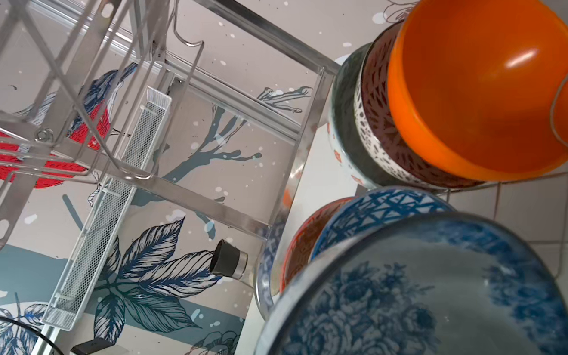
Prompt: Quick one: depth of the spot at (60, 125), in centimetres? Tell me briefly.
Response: The spot at (60, 125) appears at a camera distance of 18.6 cm.

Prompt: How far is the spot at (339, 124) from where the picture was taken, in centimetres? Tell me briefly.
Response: The depth of the spot at (339, 124) is 21.6 cm.

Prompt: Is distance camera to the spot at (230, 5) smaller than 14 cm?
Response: No.

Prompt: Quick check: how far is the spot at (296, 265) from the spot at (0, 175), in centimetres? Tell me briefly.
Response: distance from the spot at (296, 265) to the spot at (0, 175) is roughly 68.1 cm

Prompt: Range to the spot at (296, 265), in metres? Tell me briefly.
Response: From the lens, the spot at (296, 265) is about 0.181 m away.

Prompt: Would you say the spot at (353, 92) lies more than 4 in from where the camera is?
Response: Yes.

